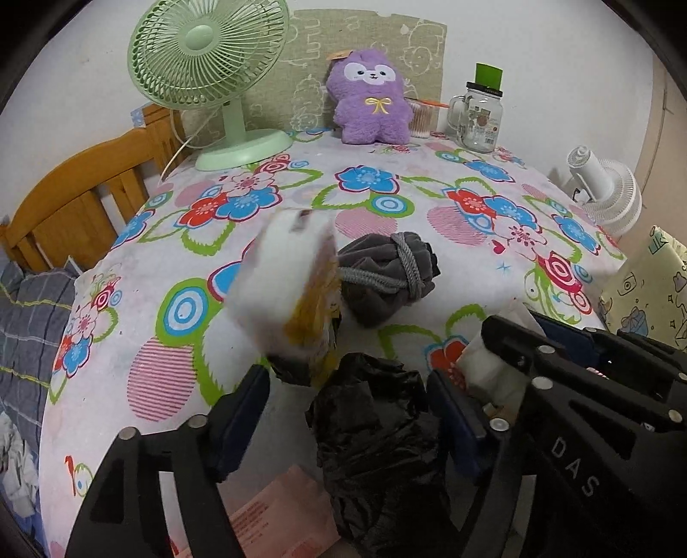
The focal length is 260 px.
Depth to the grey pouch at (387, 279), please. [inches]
Roughly 5 inches.
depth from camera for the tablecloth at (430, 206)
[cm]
Roughly 25 centimetres.
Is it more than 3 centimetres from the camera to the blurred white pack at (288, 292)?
Yes.
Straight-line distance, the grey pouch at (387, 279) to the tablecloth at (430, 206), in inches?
Roughly 6 inches.
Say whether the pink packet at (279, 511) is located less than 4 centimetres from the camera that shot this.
No.
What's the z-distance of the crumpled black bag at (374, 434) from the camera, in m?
Roughly 0.08 metres.
